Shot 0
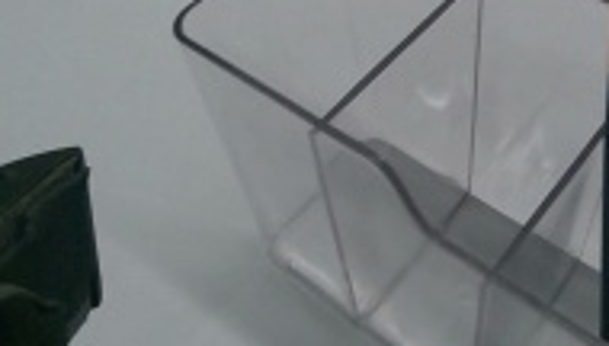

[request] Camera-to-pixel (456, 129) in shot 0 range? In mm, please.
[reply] Somewhere near 201 millimeters.
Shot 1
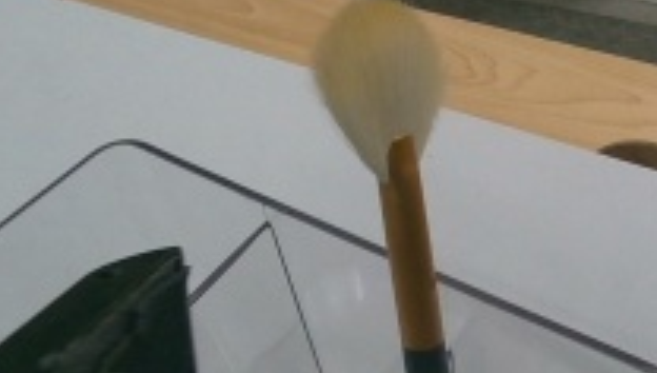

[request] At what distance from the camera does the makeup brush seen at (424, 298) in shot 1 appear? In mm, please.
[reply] Estimated at 109 millimeters.
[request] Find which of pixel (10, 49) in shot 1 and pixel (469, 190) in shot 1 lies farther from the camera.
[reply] Pixel (10, 49) in shot 1 is the more distant one.
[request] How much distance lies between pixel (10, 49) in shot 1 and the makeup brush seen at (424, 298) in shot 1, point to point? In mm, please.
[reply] Estimated: 358 millimeters.
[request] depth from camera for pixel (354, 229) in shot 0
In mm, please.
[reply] Roughly 154 millimeters from the viewpoint.
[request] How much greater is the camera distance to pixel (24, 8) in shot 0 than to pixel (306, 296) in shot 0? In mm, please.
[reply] By about 105 millimeters.
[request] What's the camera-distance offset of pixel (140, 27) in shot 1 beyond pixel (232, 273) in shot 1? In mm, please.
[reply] by 265 millimeters
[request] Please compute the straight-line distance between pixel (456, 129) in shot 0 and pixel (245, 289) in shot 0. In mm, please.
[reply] About 84 millimeters apart.
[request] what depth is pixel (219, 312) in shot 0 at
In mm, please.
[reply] That's 224 millimeters.
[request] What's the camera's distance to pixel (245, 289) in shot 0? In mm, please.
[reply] 227 millimeters from the camera.
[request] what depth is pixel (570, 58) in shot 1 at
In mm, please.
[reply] I'd say 359 millimeters.
